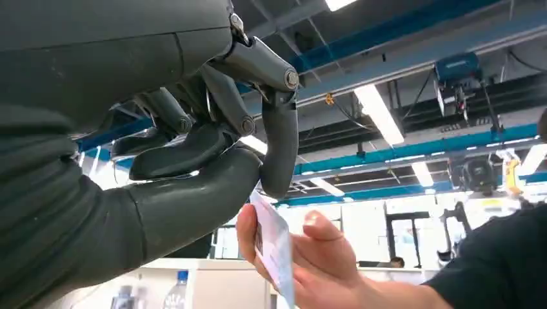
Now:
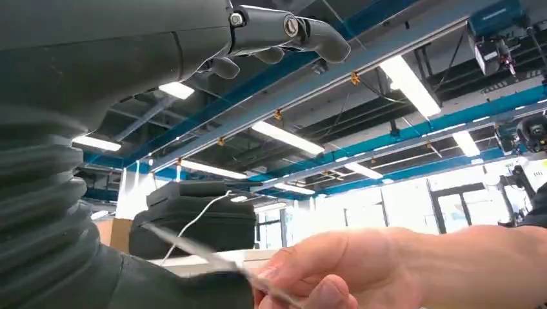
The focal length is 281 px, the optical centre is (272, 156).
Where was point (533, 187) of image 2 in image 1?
[470, 223]
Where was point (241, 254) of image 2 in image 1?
[194, 263]
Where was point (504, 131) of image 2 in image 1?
[455, 167]
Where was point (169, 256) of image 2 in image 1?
hidden
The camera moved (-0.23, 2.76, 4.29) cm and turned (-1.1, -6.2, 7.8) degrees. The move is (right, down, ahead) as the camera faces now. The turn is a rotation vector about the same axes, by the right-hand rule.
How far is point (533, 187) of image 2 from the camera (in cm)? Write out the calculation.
Match in image 1: (470, 223)
Lens distortion: small
With the camera's turn undone = (470, 223) rotated by (1.1, 6.2, -7.8) degrees = (526, 191)
Parallax in x = 526 - 533 = -7 px, too small to triangulate
Depth ~ 152.2 cm
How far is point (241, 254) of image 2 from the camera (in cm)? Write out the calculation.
Match in image 1: (194, 263)
Lens distortion: small
With the camera's turn undone = (194, 263) rotated by (1.1, 6.2, -7.8) degrees = (241, 262)
Parallax in y = 262 - 254 = 8 px, too small to triangulate
Depth ~ 42.2 cm
